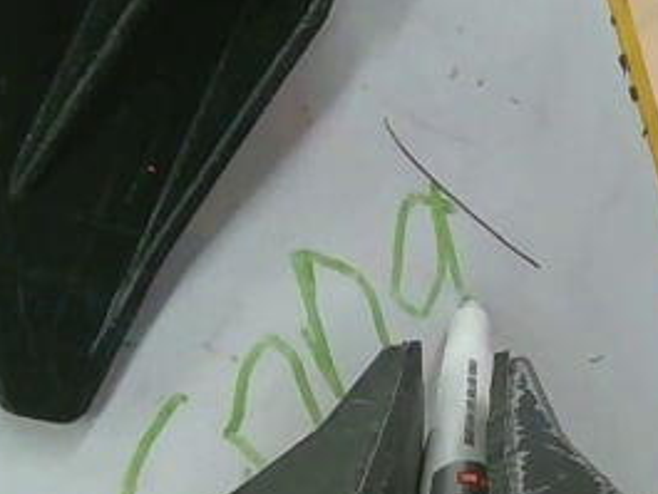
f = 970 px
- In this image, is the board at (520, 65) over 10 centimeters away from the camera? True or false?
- true
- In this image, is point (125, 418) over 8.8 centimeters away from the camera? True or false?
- true
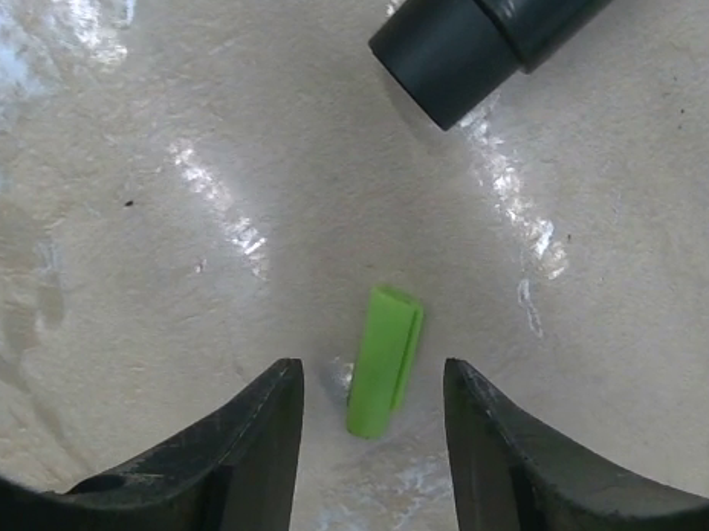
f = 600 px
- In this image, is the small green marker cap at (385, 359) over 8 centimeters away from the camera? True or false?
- true
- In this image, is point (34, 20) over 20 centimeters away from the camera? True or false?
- false
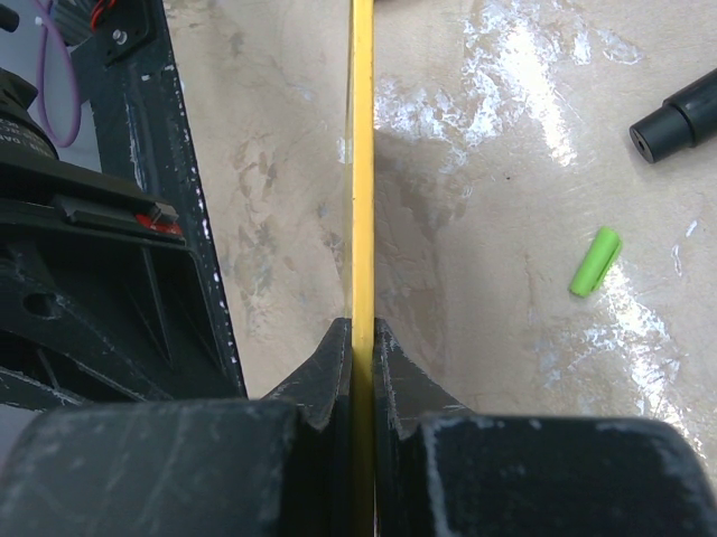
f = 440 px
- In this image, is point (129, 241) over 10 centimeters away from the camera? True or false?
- true
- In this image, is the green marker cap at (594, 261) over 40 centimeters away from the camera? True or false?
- false
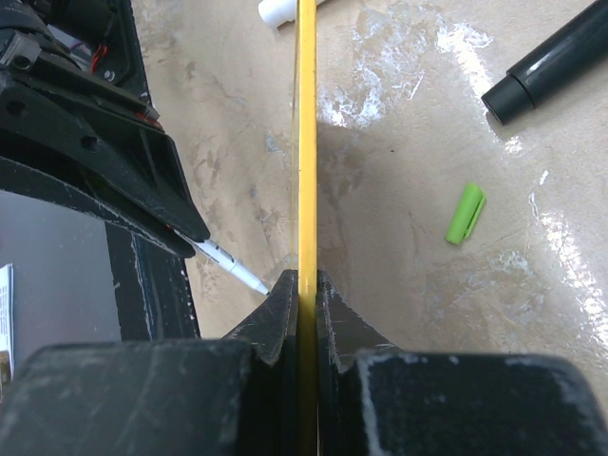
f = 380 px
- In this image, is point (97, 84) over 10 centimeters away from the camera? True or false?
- true
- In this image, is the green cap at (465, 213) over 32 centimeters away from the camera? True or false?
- false
